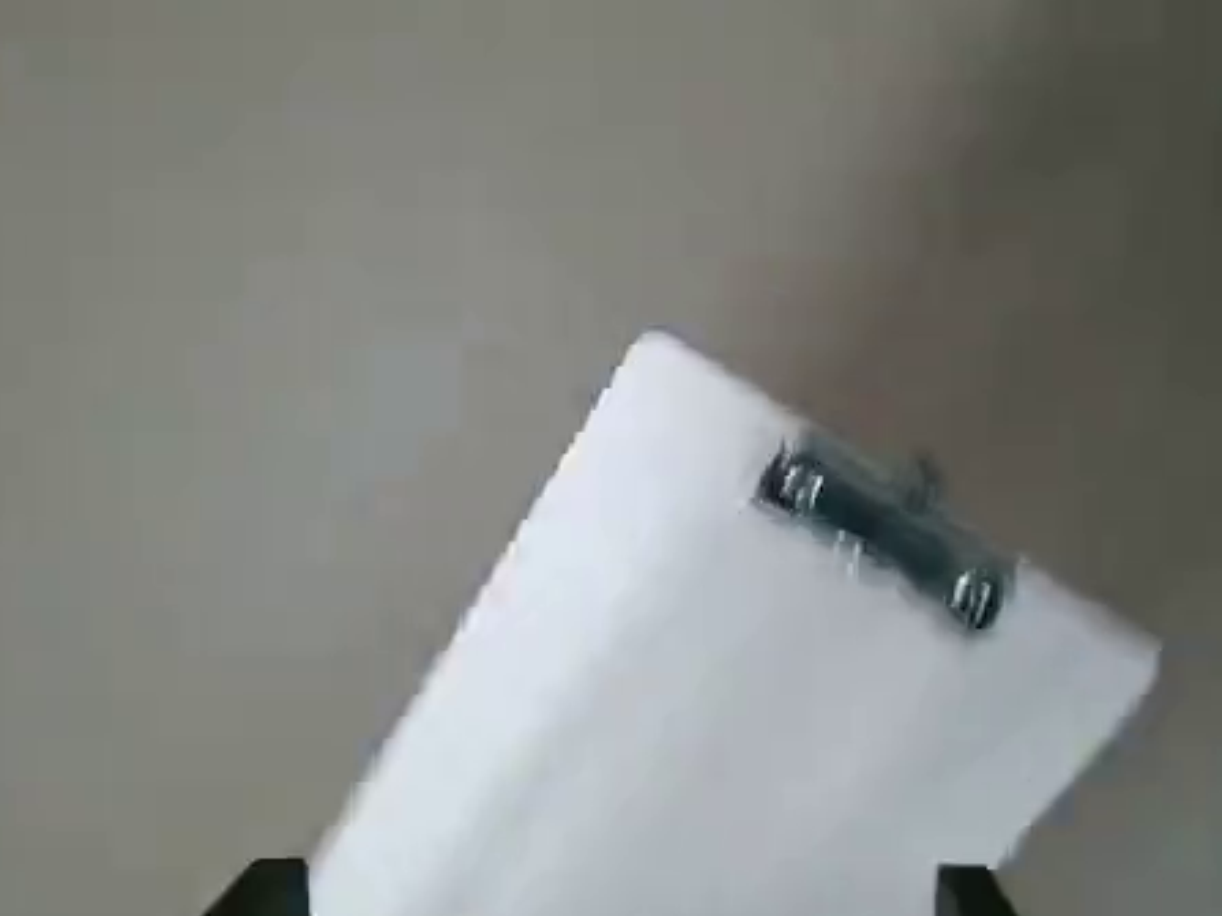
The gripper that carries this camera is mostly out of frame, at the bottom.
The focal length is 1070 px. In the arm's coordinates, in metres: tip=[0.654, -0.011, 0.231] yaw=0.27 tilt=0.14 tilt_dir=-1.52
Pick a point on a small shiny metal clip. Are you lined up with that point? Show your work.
Small shiny metal clip: pixel (818, 485)
Spot straight below the gripper: (692, 512)
Offset right in the image ~ 0.045 m
Offset up in the image ~ 0.009 m
Image right, in the arm's axes = (cos(yaw), sin(yaw)) = (cos(0.27), sin(0.27)) = (0.964, 0.267)
Image up, in the arm's axes = (-sin(yaw), cos(yaw)) = (-0.267, 0.964)
Move = offset right * image right + offset up * image up = 0.045 * (0.964, 0.267) + 0.009 * (-0.267, 0.964) = (0.041, 0.021) m
New position = tip + move = (0.654, -0.011) + (0.041, 0.021) = (0.695, 0.010) m
Length of the move = sqrt(0.041**2 + 0.021**2) = 0.046 m
Lined up (within 0.02 m)? 0.046 >= 0.02, so no
